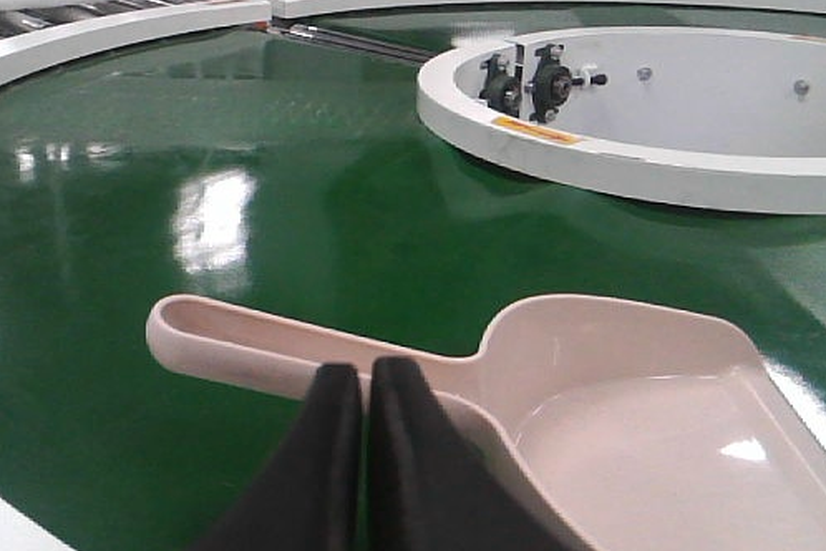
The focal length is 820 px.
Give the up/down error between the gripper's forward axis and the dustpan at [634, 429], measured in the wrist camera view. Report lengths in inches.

6.4 inches down.

